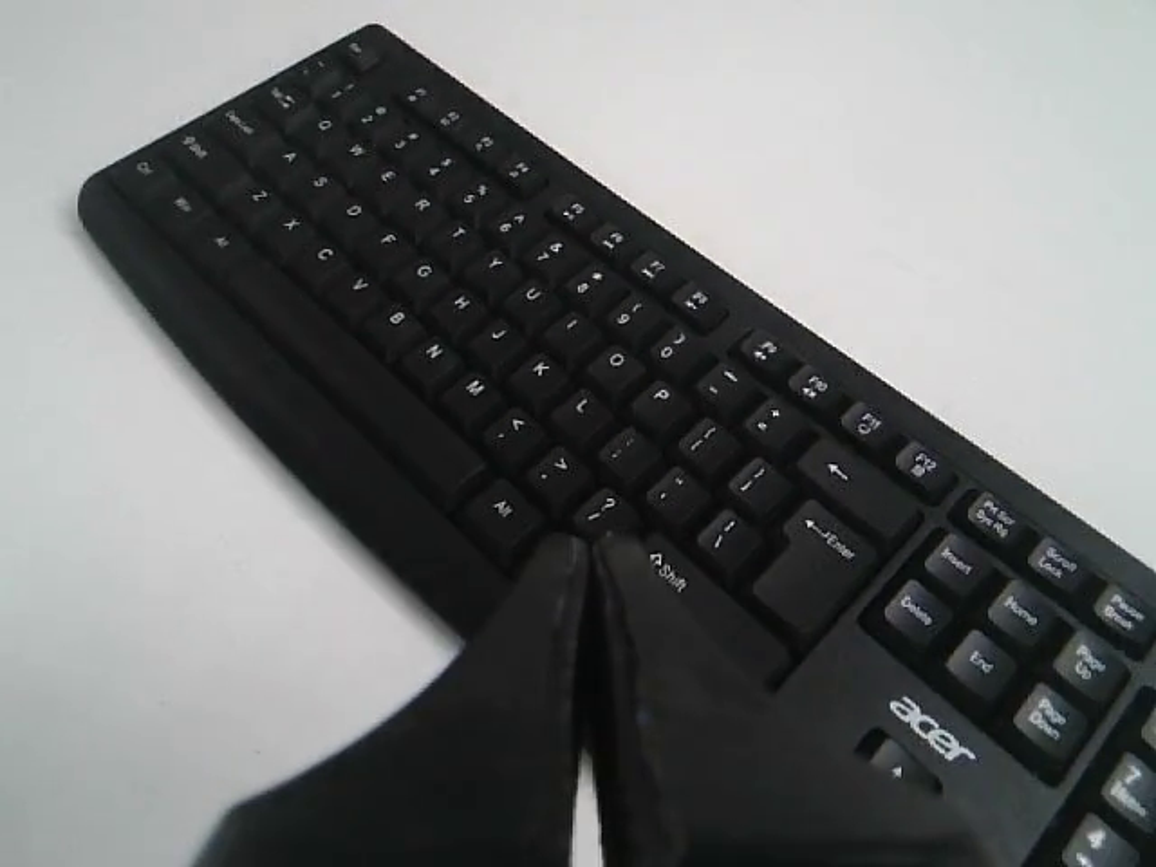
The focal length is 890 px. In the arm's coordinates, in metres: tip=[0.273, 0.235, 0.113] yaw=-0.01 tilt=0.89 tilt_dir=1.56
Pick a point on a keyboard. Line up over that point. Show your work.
Keyboard: pixel (479, 353)
Going straight down, the gripper lands at: (570, 783)
Offset right in the picture ≈ -0.029 m
Offset up in the picture ≈ 0.123 m
Picture right, in the arm's axes = (cos(yaw), sin(yaw)) = (cos(-0.01), sin(-0.01)) = (1.000, -0.010)
Picture up, in the arm's axes = (-sin(yaw), cos(yaw)) = (0.010, 1.000)
Move = offset right × picture right + offset up × picture up = -0.029 × (1.000, -0.010) + 0.123 × (0.010, 1.000) = (-0.028, 0.123) m
Target = tip + move = (0.273, 0.235) + (-0.028, 0.123) = (0.245, 0.358) m
Length of the move = √((-0.028)² + 0.123²) = 0.126 m
Lined up before moving (within 0.02 m)? 0.126 ≥ 0.02, so no
